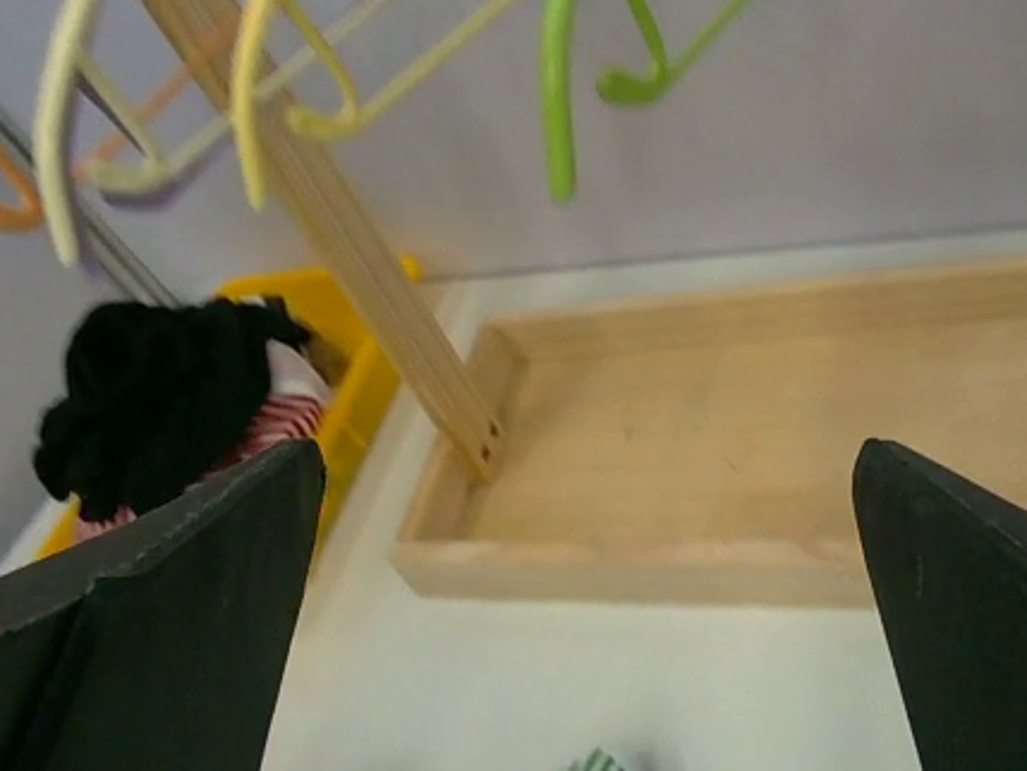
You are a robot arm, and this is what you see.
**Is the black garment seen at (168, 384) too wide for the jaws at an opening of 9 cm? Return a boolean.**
true

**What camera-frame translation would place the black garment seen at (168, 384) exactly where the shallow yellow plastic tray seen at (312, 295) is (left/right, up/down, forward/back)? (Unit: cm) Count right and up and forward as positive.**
3.7, 7.6, 23.0

